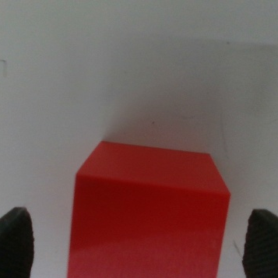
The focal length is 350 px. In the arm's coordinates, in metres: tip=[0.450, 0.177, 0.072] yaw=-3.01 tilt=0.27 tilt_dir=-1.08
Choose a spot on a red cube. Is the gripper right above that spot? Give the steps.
Red cube: at (148, 214)
Going straight down, the gripper lands at: (136, 237)
Error right in the image ~ 0.004 m
Error up in the image ~ 0.011 m
Image right, in the arm's axes = (cos(yaw), sin(yaw)) = (cos(-3.01), sin(-3.01)) = (-0.991, -0.131)
Image up, in the arm's axes = (-sin(yaw), cos(yaw)) = (0.131, -0.991)
Move = error right * image right + error up * image up = 0.004 * (-0.991, -0.131) + 0.011 * (0.131, -0.991) = (-0.003, -0.011) m
Goal = tip + move = (0.450, 0.177) + (-0.003, -0.011) = (0.447, 0.166) m
Length of the move = sqrt((-0.003)**2 + (-0.011)**2) = 0.011 m
Lined up (within 0.02 m)? 0.011 < 0.02, so yes
